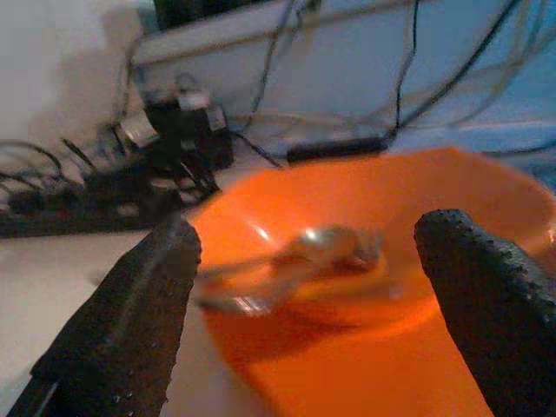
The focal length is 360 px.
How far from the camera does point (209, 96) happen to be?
1.922ft

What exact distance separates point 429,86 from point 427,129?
63 millimetres

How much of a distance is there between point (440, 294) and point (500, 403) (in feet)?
0.092

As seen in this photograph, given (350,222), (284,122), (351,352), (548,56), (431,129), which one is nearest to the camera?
(351,352)

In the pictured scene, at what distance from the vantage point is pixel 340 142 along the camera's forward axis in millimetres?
510

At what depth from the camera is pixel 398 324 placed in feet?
0.565

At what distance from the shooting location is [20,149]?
1.750 feet

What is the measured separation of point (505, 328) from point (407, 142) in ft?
1.542

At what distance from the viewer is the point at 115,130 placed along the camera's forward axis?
1.811 feet

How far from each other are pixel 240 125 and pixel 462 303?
0.577 m

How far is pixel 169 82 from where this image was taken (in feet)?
2.208

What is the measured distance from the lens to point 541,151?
41.9 centimetres

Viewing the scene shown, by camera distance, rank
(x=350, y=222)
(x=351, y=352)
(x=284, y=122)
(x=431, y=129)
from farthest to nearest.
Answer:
(x=284, y=122) → (x=431, y=129) → (x=350, y=222) → (x=351, y=352)

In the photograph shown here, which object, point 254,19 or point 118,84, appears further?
point 118,84

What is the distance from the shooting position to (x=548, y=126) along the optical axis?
0.417m

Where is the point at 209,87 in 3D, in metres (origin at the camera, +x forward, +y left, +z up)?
(0.634, 0.127, 0.231)

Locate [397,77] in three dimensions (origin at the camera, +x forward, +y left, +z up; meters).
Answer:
(0.461, -0.157, 0.181)

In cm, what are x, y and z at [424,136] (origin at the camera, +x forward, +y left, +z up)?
(48.4, -20.2, 10.8)

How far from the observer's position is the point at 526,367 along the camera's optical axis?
2.37 inches

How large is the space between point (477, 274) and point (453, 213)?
0.023 m

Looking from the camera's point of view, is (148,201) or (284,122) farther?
(284,122)

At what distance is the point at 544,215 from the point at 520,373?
130mm
